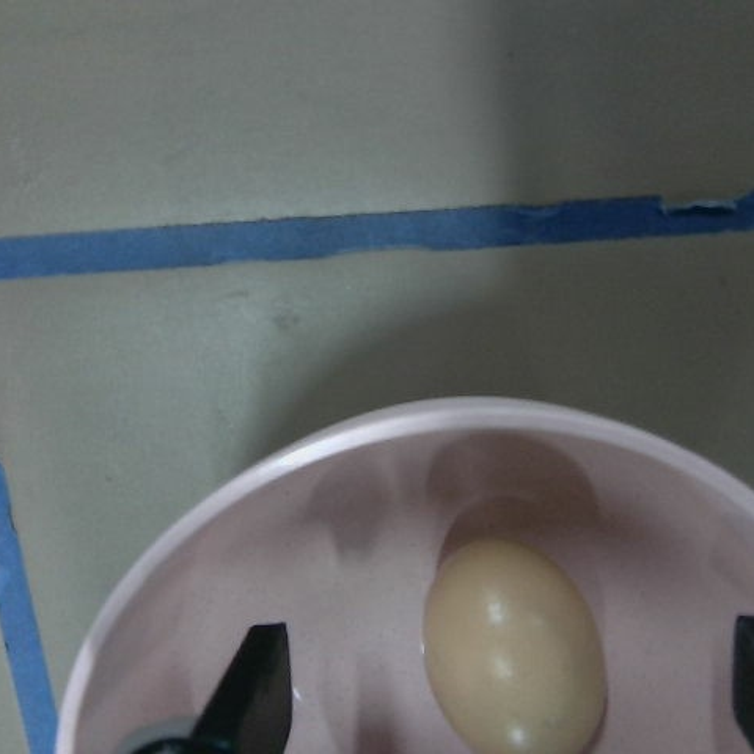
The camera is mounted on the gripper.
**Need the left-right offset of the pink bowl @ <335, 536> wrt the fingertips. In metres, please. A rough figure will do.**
Left by 0.04 metres.

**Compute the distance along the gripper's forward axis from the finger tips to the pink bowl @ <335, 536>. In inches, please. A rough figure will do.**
1 inch.

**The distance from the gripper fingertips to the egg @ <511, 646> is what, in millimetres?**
8 millimetres.

